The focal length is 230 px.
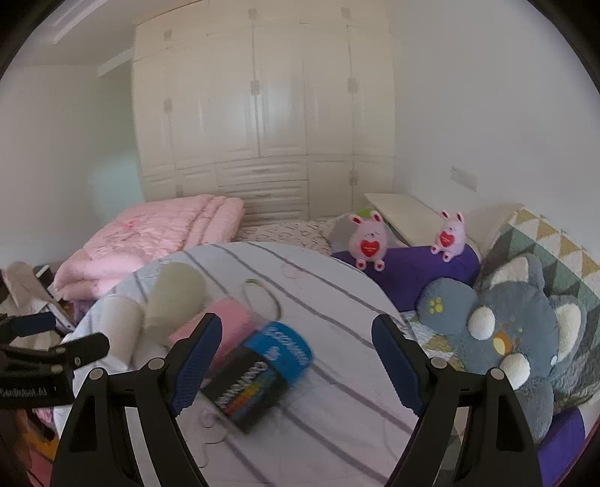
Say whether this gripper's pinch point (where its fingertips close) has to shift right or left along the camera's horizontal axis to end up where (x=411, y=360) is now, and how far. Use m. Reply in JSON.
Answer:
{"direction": "right", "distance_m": 0.043}

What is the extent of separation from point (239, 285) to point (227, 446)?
0.257 m

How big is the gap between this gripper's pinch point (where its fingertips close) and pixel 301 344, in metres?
0.092

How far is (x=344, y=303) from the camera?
1.065 feet

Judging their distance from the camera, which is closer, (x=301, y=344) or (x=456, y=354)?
(x=301, y=344)

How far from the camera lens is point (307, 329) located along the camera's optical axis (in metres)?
0.288

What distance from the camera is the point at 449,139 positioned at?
3.283 ft

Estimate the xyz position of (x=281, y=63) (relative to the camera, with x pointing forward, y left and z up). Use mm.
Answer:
(1374, 117, 1556)

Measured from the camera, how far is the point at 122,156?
2279mm

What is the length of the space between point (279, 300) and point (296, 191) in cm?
172.5

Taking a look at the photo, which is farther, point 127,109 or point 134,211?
point 127,109

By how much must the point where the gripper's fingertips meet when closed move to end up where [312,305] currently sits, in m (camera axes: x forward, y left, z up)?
(0.198, -0.024, -0.033)

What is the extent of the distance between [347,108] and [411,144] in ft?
1.946

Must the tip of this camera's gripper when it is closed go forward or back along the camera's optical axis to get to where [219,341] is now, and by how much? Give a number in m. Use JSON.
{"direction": "back", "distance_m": 0.020}

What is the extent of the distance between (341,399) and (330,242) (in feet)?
3.663

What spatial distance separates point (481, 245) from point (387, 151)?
1.406 metres

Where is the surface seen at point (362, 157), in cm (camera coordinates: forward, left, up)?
(179.8, -57.2, 84.9)

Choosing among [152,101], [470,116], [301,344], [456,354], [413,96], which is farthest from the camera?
[152,101]

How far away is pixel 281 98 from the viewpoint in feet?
5.068

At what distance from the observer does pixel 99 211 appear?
1998 mm

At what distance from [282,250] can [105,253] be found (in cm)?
93.0

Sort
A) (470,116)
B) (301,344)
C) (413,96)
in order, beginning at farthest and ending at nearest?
(413,96), (470,116), (301,344)

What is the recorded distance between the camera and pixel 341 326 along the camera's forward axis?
0.941 feet

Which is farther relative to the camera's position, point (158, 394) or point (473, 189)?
point (473, 189)

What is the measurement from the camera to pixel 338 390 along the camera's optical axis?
209mm

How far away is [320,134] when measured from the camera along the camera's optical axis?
1.704 meters

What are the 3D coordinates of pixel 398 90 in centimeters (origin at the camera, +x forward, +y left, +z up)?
(140.7, -85.2, 138.0)
